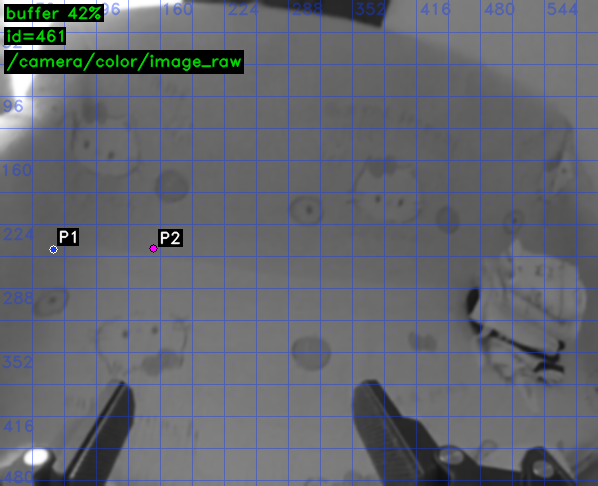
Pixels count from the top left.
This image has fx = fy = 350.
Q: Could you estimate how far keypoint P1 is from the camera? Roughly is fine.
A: 499 mm from the camera.
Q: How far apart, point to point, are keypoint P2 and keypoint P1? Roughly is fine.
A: I get 186 mm.
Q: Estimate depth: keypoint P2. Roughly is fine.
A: I'd say 572 mm.
